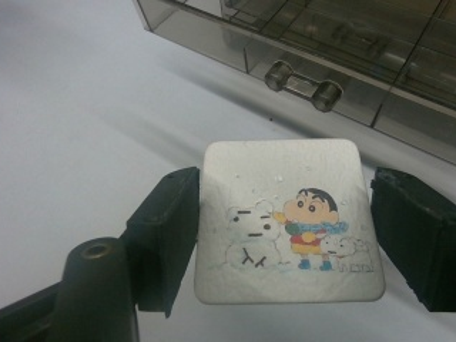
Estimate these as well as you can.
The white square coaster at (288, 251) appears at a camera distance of 8.3 cm.
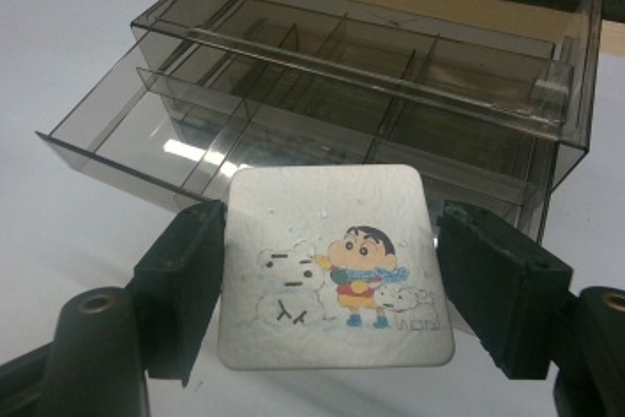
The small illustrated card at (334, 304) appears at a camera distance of 8.3 cm.
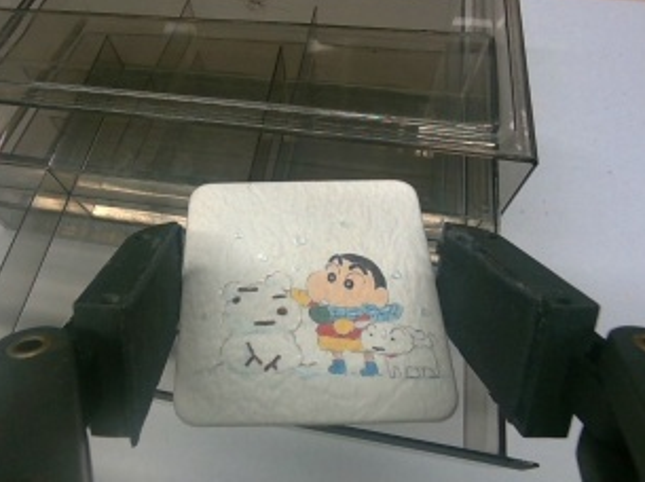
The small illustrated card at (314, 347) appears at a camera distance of 8.3 cm.
